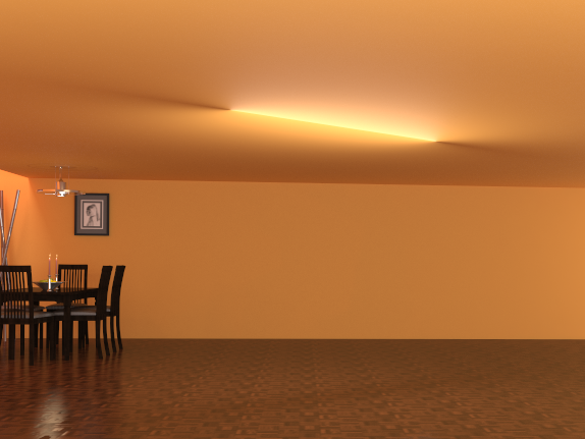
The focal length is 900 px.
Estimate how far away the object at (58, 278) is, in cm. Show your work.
Opposite edges: (57, 254), (59, 287)
Physical size ≈ 30.7 cm
Size in pixels = √((59 - 57)² + (287 - 254)²) = 33 px
Distance from the camera = focal length · physical size / size in pixels = 900 · 30.7 / 33 = 837.3 cm
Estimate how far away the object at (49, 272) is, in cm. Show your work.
Opposite edges: (50, 253), (49, 291)
Physical size ≈ 32.4 cm
Size in pixels = √((50 - 49)² + (291 - 253)²) = 38 px
Distance from the camera = focal length · physical size / size in pixels = 900 · 32.4 / 38 = 767.4 cm
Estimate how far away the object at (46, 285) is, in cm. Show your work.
Opposite edges: (33, 284), (64, 286)
Physical size ≈ 27.8 cm
Size in pixels = √((64 - 33)² + (286 - 284)²) = 31 px
Distance from the camera = focal length · physical size / size in pixels = 900 · 27.8 / 31 = 807.1 cm
